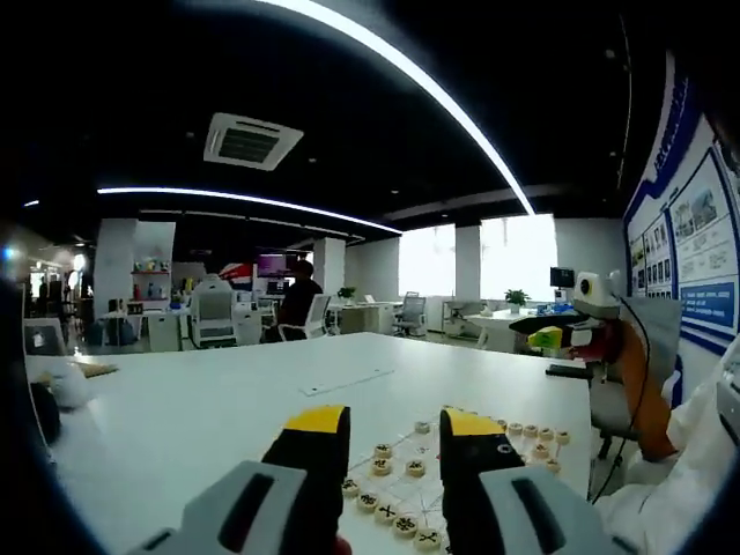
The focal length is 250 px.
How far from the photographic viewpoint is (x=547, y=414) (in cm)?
39.2

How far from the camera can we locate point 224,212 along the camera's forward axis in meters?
4.175

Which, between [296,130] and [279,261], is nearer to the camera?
[296,130]

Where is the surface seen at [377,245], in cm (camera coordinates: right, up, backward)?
(-26.2, 141.6, -645.0)

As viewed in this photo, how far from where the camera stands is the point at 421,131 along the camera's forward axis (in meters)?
2.277

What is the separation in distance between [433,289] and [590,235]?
12.023 feet

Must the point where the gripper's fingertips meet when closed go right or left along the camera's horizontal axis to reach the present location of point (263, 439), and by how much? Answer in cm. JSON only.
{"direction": "left", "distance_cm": 20.6}

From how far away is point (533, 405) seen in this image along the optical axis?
444mm

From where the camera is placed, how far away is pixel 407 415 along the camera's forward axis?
0.454 meters

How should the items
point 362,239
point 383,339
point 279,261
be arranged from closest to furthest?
point 383,339 < point 279,261 < point 362,239

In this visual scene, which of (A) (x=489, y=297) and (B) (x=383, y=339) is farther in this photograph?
(A) (x=489, y=297)

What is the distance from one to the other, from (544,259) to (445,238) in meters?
2.294

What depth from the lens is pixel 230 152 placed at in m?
1.835

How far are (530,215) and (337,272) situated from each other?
4826 millimetres

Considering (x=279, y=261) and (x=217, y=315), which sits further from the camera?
(x=279, y=261)

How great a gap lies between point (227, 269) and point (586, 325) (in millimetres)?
5896

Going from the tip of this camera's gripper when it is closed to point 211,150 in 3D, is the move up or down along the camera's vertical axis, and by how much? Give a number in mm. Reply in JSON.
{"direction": "up", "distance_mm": 1590}

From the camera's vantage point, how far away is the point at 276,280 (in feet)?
10.571

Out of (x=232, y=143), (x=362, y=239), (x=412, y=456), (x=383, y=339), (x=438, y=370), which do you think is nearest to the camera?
(x=412, y=456)

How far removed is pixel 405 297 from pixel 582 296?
4.335 metres

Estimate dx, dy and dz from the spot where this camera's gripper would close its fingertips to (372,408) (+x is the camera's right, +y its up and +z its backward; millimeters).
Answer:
(-28, -183, -362)

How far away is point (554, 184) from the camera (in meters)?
2.938

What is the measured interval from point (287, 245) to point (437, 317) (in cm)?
419.3

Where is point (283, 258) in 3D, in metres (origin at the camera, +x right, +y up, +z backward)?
(-1.427, 0.558, -3.149)

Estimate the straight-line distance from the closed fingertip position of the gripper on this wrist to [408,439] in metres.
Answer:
0.308

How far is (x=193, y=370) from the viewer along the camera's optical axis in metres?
0.561

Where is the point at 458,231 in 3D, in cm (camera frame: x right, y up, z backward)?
(157.5, 148.5, -515.2)
